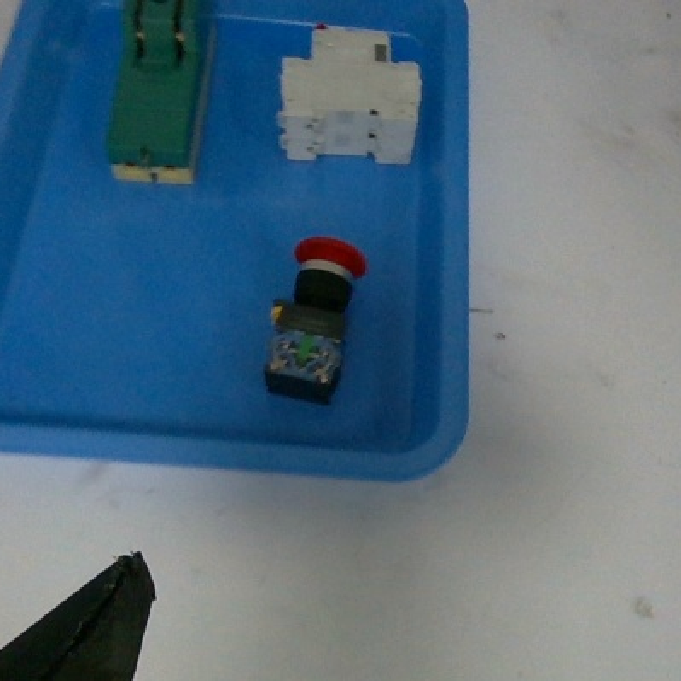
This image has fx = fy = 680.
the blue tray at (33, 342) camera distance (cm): 35.2
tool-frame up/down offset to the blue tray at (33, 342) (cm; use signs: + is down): 7.2
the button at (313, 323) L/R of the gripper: left
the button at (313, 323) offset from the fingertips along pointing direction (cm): 23.0
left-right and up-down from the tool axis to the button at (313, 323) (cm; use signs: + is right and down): [-2.8, 5.4]
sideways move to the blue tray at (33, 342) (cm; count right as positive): -17.5
